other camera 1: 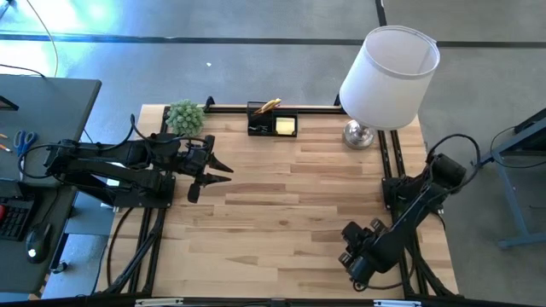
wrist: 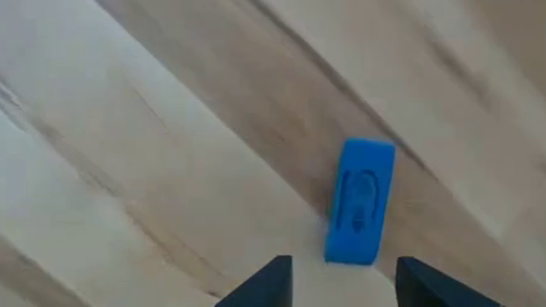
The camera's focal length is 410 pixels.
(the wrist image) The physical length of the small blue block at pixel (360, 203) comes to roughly 4.8 cm.
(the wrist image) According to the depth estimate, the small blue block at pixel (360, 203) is 15.4 cm from the camera.
